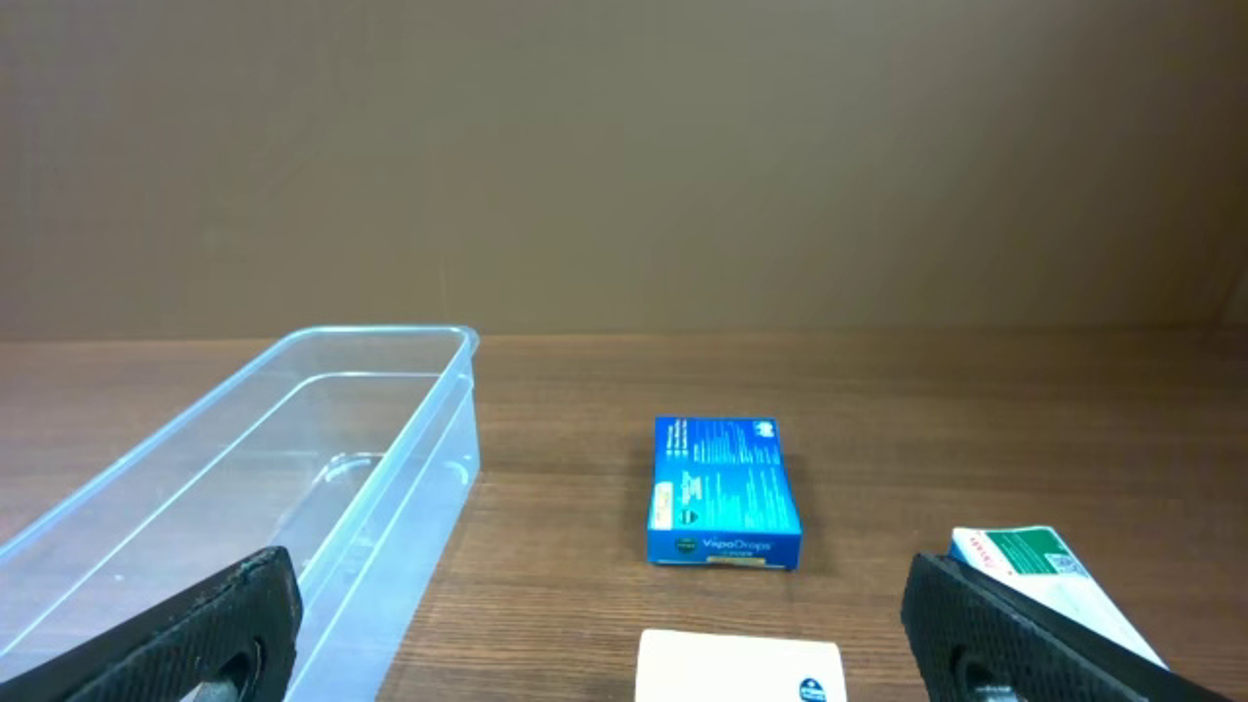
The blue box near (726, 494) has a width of 3.1 inches.
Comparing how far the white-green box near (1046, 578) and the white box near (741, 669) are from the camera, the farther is the white-green box.
